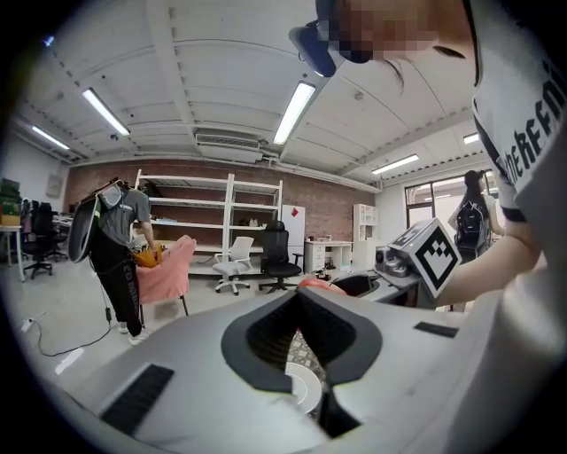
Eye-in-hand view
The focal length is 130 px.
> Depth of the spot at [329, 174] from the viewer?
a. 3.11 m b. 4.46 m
a.
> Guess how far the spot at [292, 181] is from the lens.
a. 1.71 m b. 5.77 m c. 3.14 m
c.
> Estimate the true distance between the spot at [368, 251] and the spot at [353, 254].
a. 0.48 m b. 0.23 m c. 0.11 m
a.
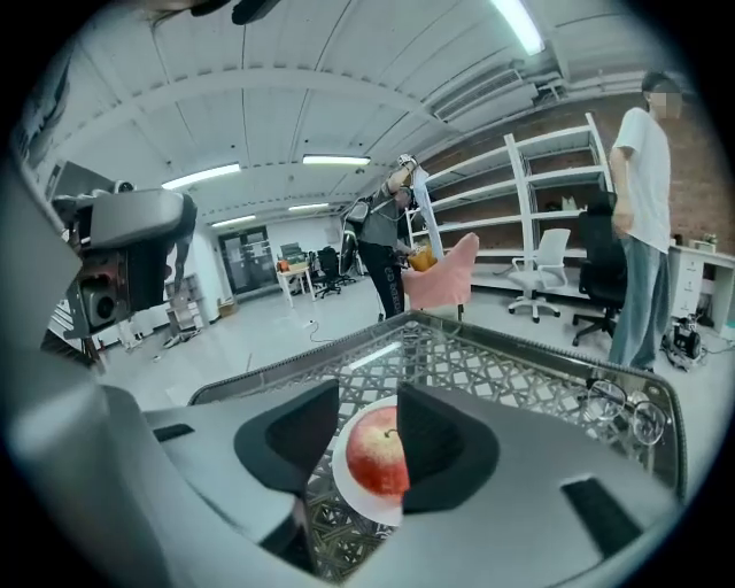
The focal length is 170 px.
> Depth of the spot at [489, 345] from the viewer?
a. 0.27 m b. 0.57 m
a.
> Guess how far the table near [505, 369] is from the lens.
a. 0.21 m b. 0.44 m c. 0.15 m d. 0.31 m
a.
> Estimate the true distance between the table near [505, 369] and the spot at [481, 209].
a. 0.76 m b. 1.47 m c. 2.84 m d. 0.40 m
c.
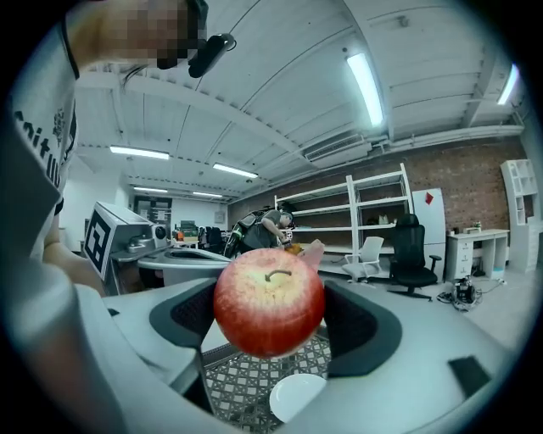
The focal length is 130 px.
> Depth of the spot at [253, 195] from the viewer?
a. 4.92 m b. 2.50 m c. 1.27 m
a.
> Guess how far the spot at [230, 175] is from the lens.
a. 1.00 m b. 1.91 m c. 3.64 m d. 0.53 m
c.
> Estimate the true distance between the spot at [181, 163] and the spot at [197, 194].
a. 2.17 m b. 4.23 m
a.
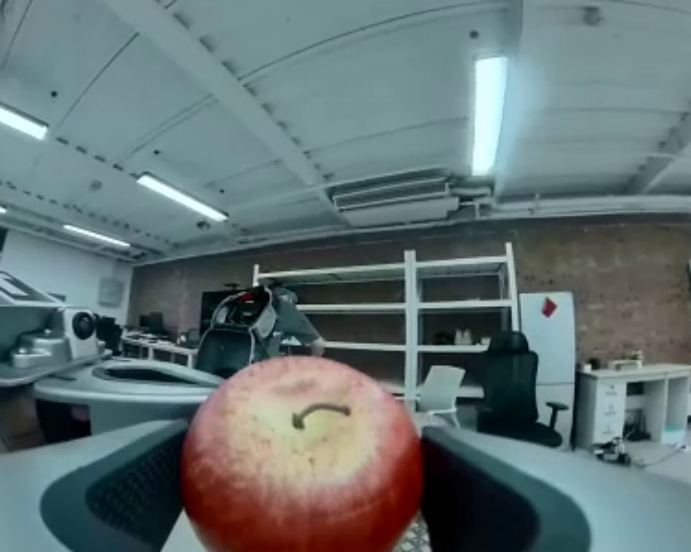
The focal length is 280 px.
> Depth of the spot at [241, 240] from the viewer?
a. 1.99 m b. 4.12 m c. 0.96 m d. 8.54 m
b.
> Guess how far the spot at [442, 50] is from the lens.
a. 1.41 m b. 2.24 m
a.
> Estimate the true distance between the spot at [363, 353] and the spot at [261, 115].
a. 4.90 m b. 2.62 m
b.
